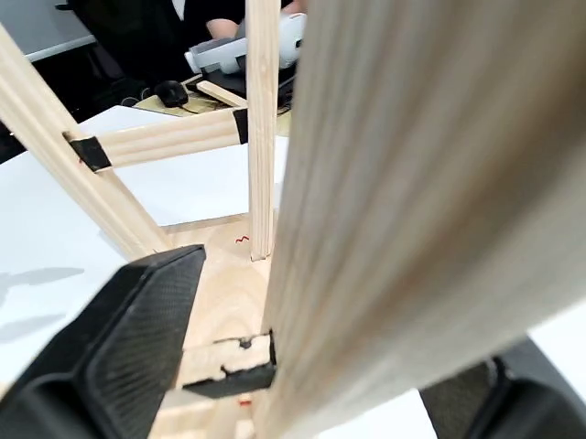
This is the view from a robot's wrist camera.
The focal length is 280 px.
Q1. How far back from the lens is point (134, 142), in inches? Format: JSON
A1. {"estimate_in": 7.4}

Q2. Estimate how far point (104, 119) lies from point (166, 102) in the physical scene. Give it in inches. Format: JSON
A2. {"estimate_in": 5.0}

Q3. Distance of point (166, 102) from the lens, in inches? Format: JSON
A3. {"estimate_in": 23.5}

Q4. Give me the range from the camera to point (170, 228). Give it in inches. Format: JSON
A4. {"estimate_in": 12.5}

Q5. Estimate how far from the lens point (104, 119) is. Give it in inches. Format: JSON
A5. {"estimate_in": 22.4}

